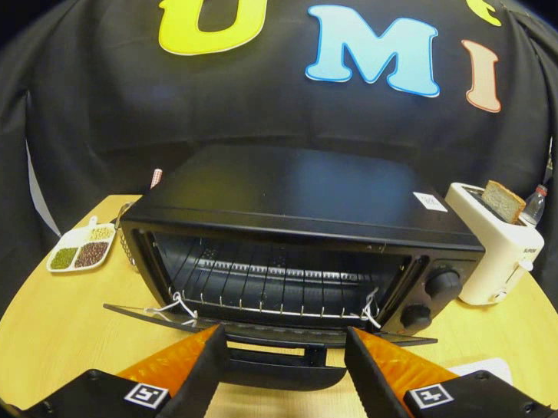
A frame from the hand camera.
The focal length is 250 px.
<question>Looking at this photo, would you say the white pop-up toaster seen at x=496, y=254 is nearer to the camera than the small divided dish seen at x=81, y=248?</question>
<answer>yep</answer>
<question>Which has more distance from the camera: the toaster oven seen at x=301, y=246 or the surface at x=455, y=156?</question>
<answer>surface at x=455, y=156</answer>
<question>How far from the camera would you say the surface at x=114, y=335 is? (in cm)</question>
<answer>23.3</answer>
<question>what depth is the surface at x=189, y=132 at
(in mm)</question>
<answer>579</answer>
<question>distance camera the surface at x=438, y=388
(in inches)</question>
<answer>2.0</answer>
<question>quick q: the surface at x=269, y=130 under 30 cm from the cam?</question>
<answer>nope</answer>
